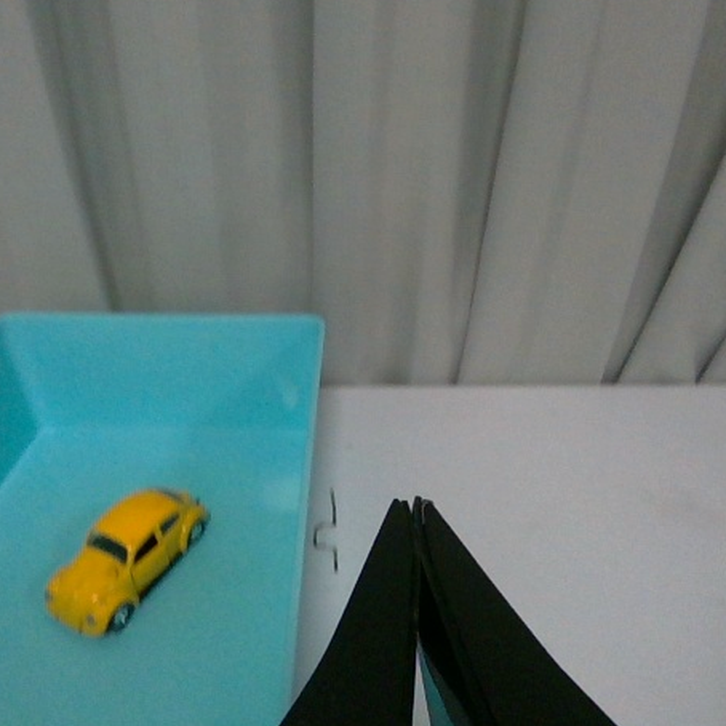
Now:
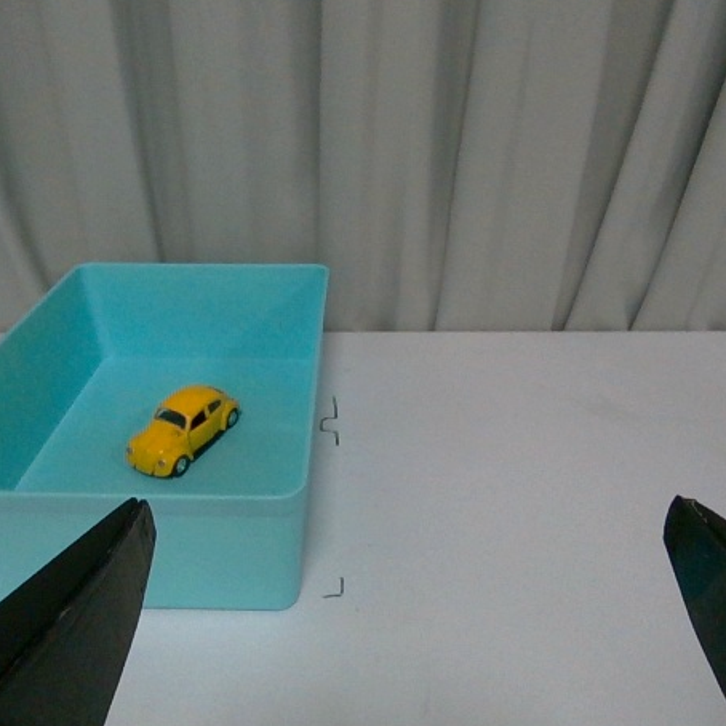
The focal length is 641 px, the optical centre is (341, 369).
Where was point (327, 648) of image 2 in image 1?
hidden
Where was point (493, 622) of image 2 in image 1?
hidden
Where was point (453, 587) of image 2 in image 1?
hidden
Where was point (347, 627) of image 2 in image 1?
hidden
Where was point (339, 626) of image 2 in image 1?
hidden
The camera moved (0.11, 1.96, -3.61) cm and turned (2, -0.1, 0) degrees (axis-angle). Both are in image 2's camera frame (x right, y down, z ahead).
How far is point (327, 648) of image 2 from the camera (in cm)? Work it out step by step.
Match in image 1: hidden, so can't triangulate
Depth by eye ≈ 36.8 cm
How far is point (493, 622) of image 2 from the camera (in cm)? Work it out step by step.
Match in image 1: hidden, so can't triangulate
Depth by eye ≈ 38.5 cm
